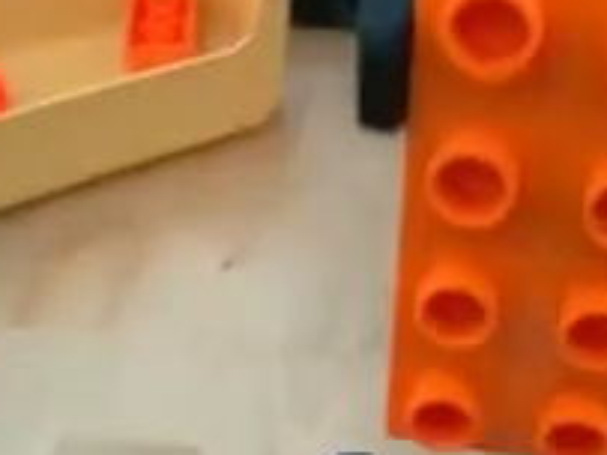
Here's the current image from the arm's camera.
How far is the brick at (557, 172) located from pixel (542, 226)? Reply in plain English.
distance from the brick at (557, 172) to pixel (542, 226) is roughly 0.2 in

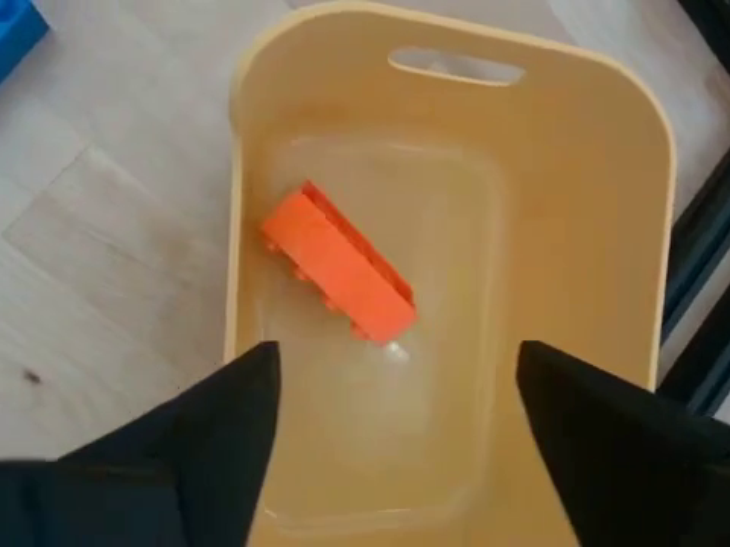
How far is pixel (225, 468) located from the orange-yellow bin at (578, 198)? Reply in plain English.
distance from pixel (225, 468) to the orange-yellow bin at (578, 198) is roughly 6.4 in

